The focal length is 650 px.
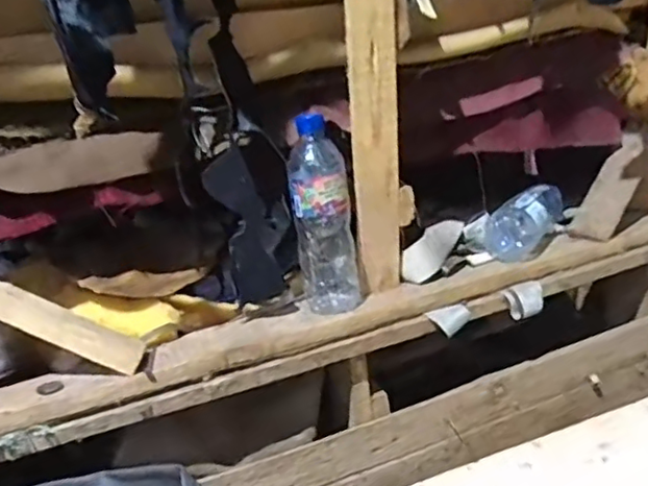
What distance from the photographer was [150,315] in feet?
2.40

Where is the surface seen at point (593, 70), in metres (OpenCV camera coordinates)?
(0.373, -0.239, 0.896)

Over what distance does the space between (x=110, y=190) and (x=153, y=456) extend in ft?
0.95

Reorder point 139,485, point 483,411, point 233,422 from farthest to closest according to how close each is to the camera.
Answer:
1. point 483,411
2. point 233,422
3. point 139,485

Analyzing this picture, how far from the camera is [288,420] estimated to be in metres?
0.76

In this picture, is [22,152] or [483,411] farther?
[483,411]

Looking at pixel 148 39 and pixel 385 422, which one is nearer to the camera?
pixel 148 39

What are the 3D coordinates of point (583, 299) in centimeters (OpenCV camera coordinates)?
(43.2, 9.4, 107.7)

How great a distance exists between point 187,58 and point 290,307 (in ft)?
1.03

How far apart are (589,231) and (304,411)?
45.4 centimetres

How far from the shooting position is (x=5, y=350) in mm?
695

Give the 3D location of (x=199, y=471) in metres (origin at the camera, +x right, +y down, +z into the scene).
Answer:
(-0.136, 0.250, 0.709)

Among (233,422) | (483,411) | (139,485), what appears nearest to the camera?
(139,485)

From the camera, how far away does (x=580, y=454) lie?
2.257 feet

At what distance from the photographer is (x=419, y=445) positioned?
0.80 metres

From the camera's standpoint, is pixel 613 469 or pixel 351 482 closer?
pixel 613 469

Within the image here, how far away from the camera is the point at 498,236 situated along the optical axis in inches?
33.30

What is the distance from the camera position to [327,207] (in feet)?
2.34

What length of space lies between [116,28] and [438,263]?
0.45m

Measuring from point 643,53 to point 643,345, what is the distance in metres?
0.41

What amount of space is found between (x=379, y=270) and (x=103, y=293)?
0.32 meters

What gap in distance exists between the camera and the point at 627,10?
93.1 cm

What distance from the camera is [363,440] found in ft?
2.57
